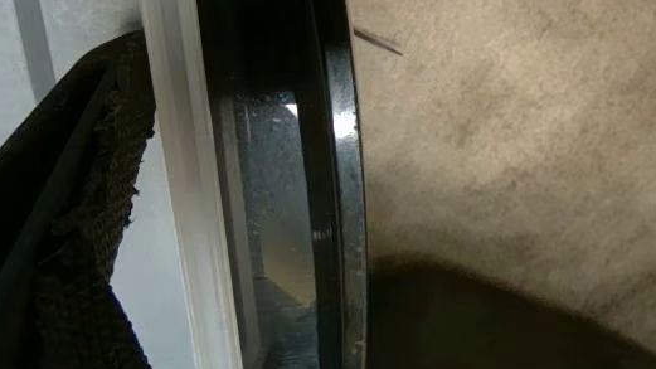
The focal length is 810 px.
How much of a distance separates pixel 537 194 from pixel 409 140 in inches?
4.31

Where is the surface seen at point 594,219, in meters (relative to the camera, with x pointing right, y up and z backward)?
(0.210, -0.027, -0.631)

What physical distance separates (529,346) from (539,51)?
0.674 feet

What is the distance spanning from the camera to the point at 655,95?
1.883ft

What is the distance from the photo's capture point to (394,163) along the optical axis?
24.17 inches

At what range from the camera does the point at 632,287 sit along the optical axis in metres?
0.662

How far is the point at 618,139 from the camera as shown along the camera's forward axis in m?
0.594

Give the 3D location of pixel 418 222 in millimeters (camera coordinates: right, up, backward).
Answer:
(71, -28, -639)

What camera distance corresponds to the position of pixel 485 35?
559 mm

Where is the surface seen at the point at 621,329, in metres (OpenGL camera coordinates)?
(0.247, -0.121, -0.683)

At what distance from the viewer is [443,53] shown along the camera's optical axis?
56.8 cm

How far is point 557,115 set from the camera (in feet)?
1.926

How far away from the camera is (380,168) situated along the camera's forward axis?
0.617m

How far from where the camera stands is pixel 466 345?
1.788 feet
